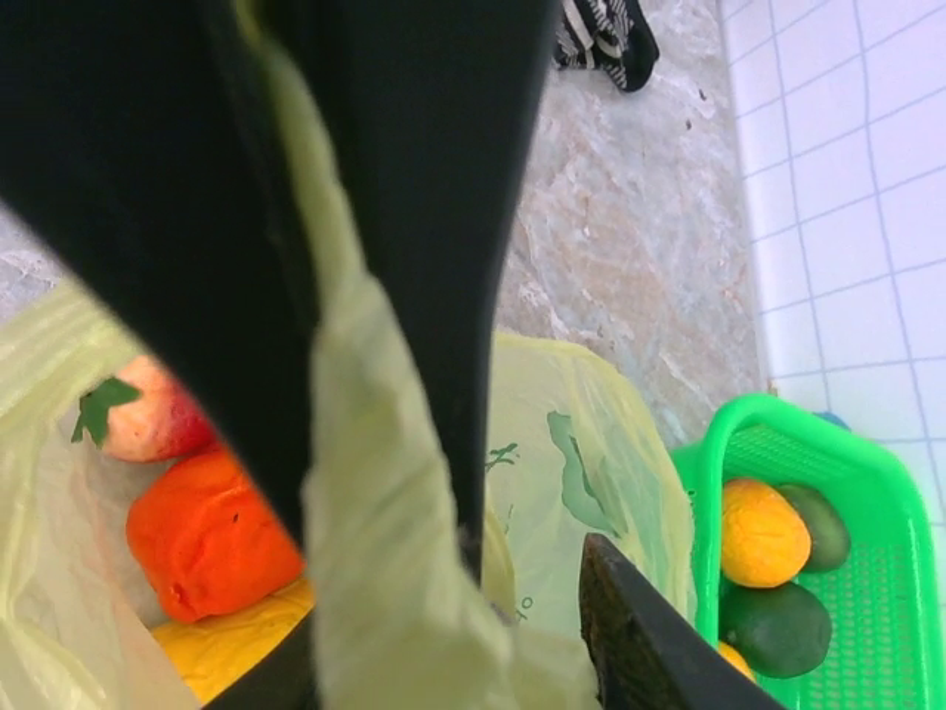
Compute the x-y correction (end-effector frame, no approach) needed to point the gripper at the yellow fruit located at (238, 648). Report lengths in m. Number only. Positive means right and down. (-0.103, +0.142)
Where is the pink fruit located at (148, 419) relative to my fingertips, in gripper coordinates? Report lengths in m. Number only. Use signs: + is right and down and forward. (-0.140, +0.054, +0.130)
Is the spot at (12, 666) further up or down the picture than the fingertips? Down.
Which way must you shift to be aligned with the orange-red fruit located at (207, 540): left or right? left
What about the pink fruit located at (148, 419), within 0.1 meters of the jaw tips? No.
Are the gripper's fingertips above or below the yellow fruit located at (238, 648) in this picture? Above.
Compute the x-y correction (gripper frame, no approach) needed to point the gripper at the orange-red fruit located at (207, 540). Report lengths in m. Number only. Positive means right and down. (-0.107, +0.087)
